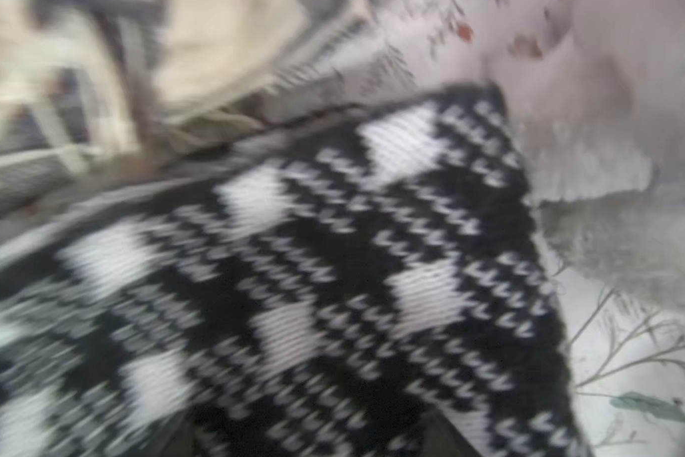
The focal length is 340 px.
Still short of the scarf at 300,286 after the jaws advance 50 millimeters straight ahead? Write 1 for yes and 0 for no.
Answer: 0
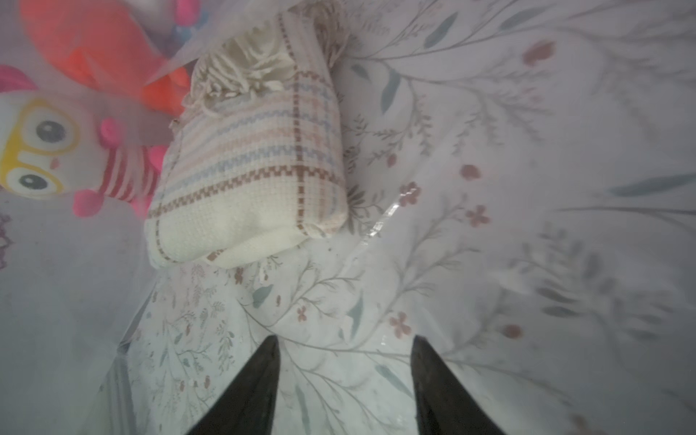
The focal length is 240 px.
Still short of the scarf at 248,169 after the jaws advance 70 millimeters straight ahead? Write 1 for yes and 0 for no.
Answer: 1
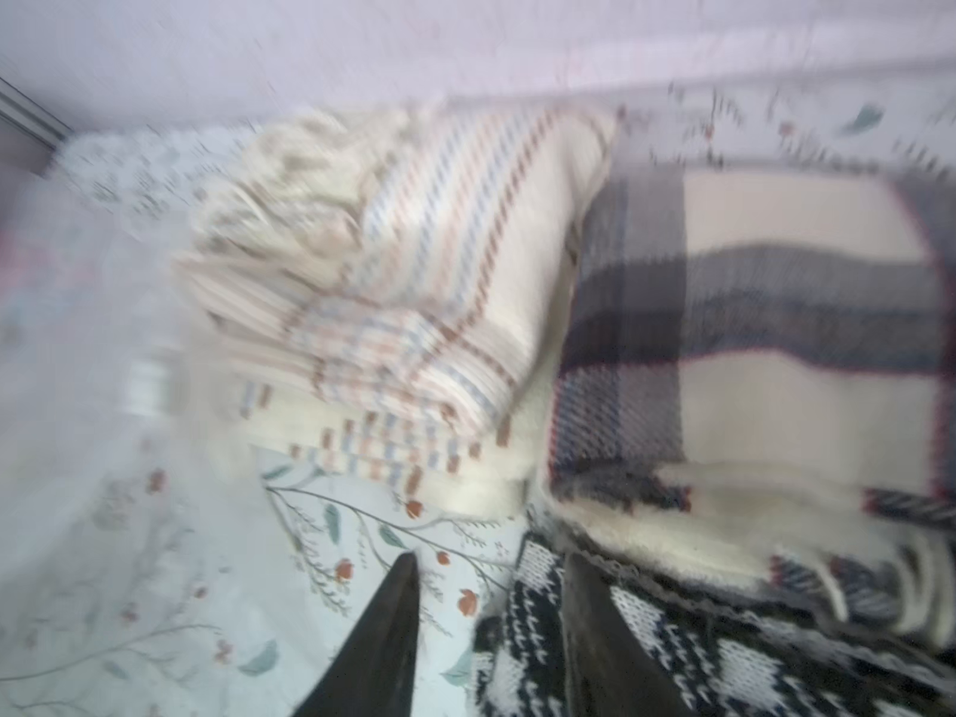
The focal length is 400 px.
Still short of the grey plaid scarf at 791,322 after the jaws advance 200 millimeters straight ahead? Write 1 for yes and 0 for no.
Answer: 0
